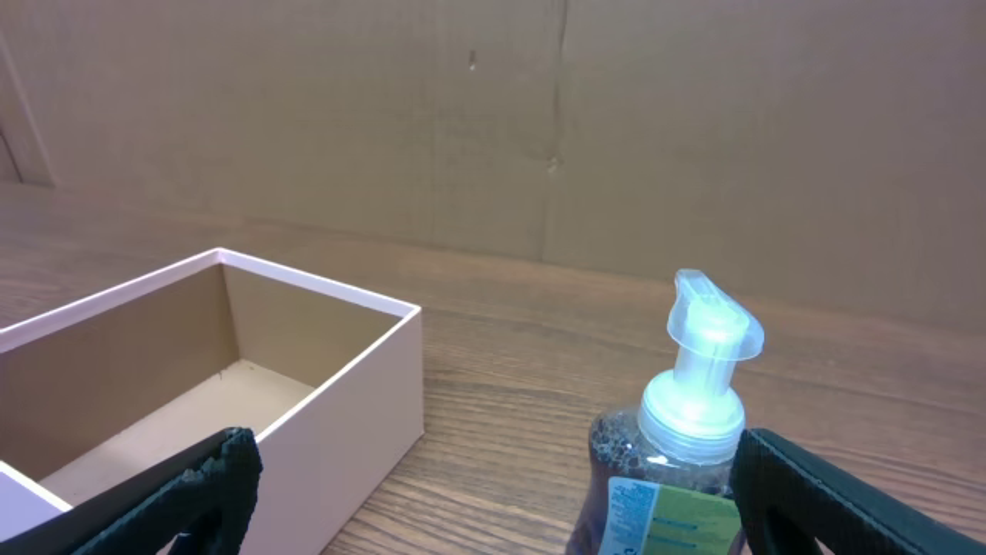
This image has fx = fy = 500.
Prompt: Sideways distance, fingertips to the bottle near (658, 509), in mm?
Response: 73 mm right

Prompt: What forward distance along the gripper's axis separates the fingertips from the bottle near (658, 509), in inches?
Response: 3.2 in

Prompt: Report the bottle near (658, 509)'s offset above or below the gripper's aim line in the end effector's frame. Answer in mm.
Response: 109 mm down

